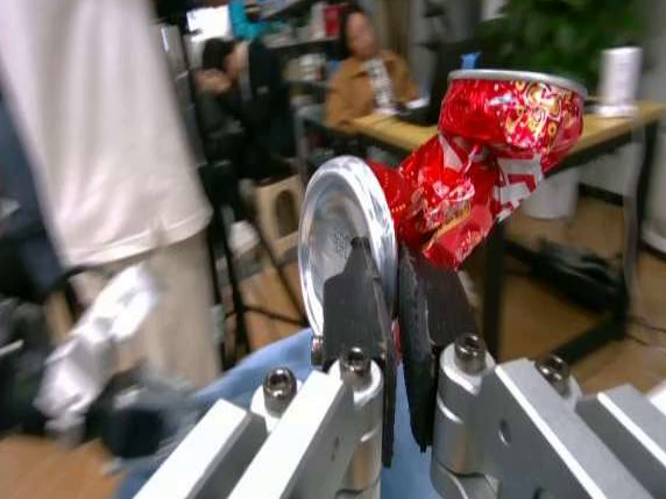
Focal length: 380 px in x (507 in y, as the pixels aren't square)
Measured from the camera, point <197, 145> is 83 centimeters away.
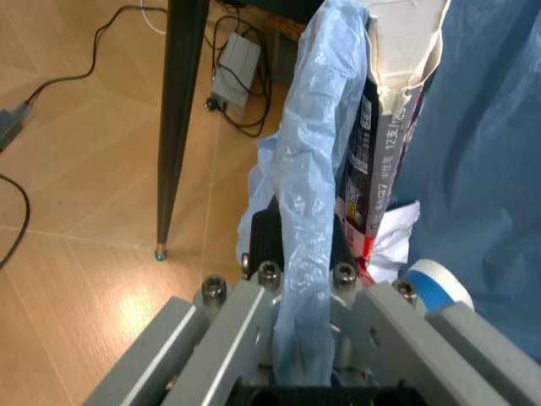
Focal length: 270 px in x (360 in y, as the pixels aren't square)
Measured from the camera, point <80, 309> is 74 centimeters away.
